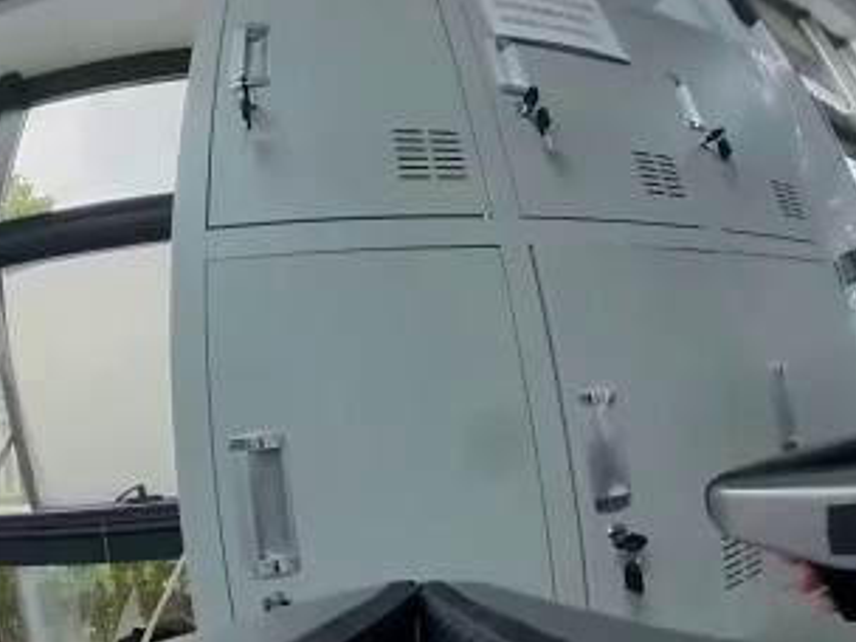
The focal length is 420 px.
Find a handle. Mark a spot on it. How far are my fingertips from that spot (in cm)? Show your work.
Where the fingertips would meet: pixel (437, 573), depth ≈ 11.0 cm
Handle: pixel (271, 542), depth ≈ 29.3 cm
Ahead = object depth − fingertip depth = 29.3 − 11.0 = 18.3 cm
Right of the fingertips ≈ -10.8 cm
Down from the fingertips ≈ 6.7 cm
Distance = √(ahead² + right² + down²) = √(18.3² + (-10.8)² + 6.7²) = 22.3 cm
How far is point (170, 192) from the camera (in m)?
1.022
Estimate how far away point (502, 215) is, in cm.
38.1
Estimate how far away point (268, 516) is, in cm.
29.6
